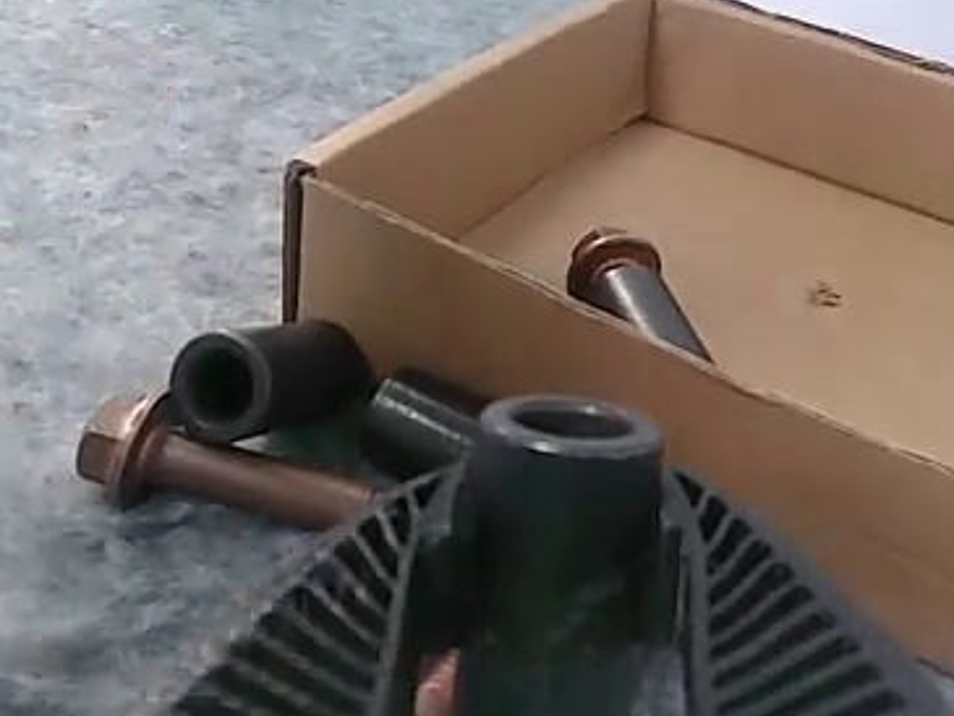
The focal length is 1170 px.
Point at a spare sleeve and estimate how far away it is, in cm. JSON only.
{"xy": [260, 380], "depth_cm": 18.8}
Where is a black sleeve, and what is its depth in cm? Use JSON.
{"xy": [558, 633], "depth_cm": 11.1}
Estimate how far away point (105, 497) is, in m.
0.190
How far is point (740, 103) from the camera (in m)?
0.329
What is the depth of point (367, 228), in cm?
20.7
